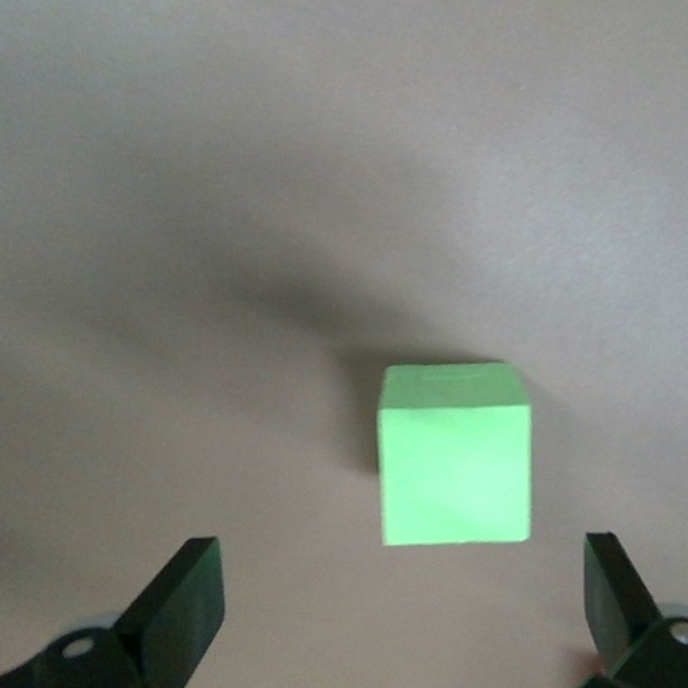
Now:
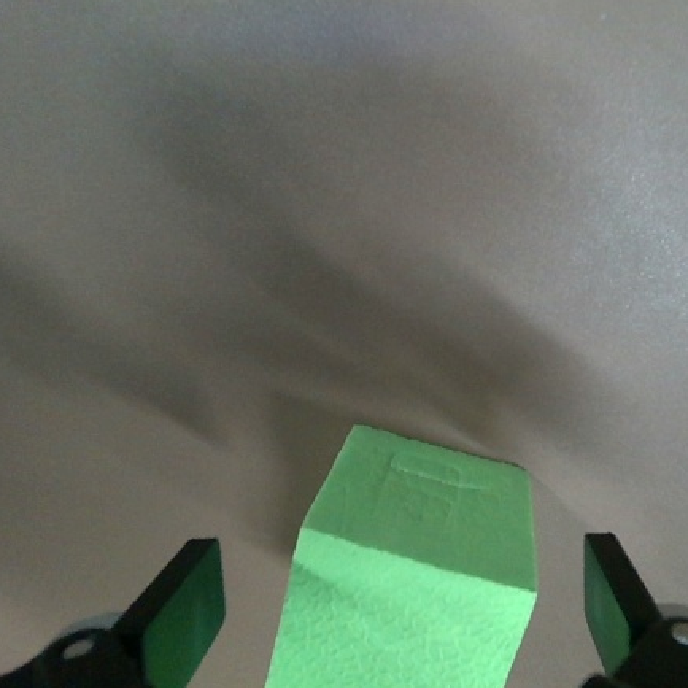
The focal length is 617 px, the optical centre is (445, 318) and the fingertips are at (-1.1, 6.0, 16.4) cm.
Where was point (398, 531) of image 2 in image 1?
[437, 399]
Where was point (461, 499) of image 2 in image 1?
[469, 382]
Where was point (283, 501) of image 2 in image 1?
[351, 422]
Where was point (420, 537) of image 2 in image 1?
[451, 399]
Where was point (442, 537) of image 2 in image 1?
[466, 399]
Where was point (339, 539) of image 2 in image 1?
[404, 409]
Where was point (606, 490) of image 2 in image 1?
[571, 369]
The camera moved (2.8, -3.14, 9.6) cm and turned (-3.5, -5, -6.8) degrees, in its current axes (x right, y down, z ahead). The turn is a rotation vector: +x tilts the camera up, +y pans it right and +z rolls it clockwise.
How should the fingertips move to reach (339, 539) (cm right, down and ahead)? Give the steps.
Same point in image 1: (404, 409)
Lens distortion: small
Corrected for the turn = (404, 409) rotated by (3.5, 5, 6.8) degrees = (450, 368)
Disparity in y = 368 − 539 = -171 px
Pixels from centre = 368 − 318 = 50 px
Depth = (focal length × move down − pixels from centre × move ahead) / disparity = (617 × (-3.14) − 50 × 9.6) / (-171) = (-1937.38 − 480) / (-171) = -2417.38 / (-171) = 14.1 cm
Right of the camera = (x − centre x) × depth / focal length = (339 − 445) × 14.1 / 617 = -2.4 cm
Down from the camera = (y − centre y) × depth / focal length = (539 − 318) × 14.1 / 617 = 5.1 cm
Offset = (right, down, depth) − fingertips = (-2.4, 5.1, 14.1) − (-1.1, 6.0, 16.4) = (-1.3, -0.9, -2.3) cm
If I closed now, would that point be between the fingertips? maybe
